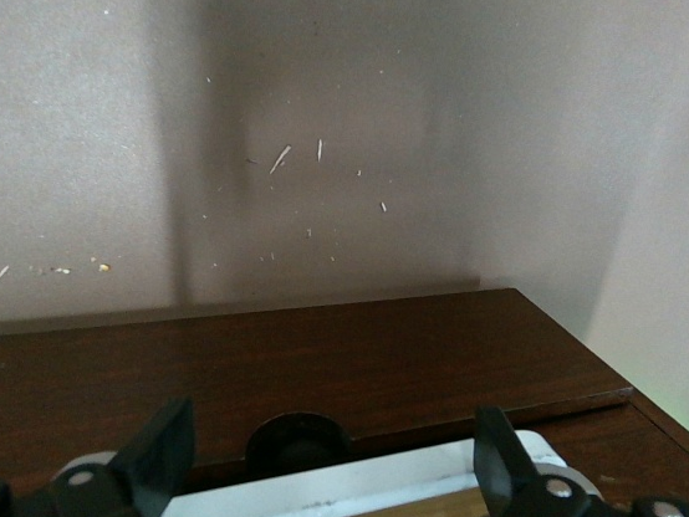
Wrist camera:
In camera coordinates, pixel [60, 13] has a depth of 7.7 in.
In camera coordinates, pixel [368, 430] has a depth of 7.3 in.
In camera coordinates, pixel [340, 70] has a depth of 9.3 in.
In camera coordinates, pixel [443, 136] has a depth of 10.5 in.
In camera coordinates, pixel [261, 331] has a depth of 9.7 in.
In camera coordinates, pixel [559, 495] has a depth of 4.0 in.
